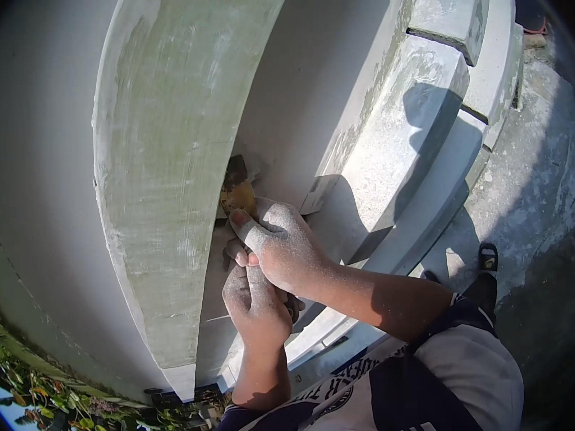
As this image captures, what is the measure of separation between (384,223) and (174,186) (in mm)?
264

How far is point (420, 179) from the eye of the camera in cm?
26.4

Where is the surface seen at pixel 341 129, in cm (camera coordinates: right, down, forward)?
(6.8, -10.6, 25.4)

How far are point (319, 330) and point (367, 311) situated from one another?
1.909ft

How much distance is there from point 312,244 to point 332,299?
2.40 inches

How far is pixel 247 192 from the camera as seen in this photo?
21.9 centimetres

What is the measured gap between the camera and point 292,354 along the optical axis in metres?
0.856

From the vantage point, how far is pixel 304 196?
0.990 feet

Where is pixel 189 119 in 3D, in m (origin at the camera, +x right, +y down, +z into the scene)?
(-0.047, -0.047, 0.092)

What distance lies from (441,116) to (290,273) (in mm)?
242

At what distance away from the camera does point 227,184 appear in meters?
0.210

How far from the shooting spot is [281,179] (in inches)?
10.23

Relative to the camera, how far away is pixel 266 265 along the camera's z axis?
0.600ft

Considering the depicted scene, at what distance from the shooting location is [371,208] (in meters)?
0.272

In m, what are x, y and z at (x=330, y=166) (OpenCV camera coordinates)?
(0.058, -0.066, 0.287)

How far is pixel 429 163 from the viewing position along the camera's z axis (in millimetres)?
250

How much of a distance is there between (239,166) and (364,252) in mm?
217

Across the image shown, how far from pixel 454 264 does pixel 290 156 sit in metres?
1.200
